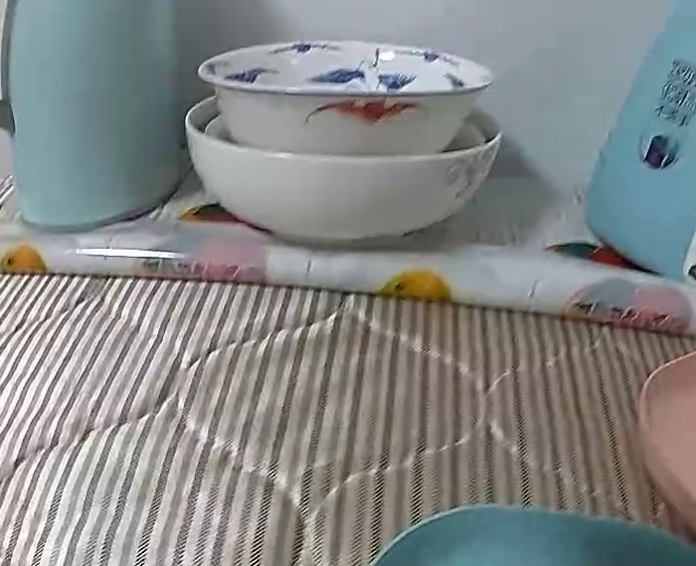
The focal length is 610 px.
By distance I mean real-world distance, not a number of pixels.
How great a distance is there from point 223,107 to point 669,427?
0.302 metres

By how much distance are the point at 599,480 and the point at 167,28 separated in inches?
15.08

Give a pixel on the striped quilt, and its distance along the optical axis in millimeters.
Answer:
(60,442), 265 millimeters

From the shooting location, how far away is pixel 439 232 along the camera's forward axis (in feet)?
1.345

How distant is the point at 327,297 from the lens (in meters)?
0.347

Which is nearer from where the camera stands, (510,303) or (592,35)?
(510,303)

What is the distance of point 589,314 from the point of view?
13.06 inches

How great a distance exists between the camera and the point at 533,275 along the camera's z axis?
1.094ft

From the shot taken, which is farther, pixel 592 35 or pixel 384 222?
pixel 592 35

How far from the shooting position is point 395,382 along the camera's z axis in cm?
29.8

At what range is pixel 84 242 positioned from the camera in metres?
0.357

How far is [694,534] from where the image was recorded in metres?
0.225

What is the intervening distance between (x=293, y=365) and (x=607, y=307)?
17.8 cm

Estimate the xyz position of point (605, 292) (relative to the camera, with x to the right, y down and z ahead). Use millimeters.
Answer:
(145, 2, 327)

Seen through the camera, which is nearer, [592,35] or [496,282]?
[496,282]

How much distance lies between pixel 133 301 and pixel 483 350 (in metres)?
0.202

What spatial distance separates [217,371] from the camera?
0.301 m

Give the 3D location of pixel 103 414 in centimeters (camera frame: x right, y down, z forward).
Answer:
(-12.0, 5.7, 27.7)
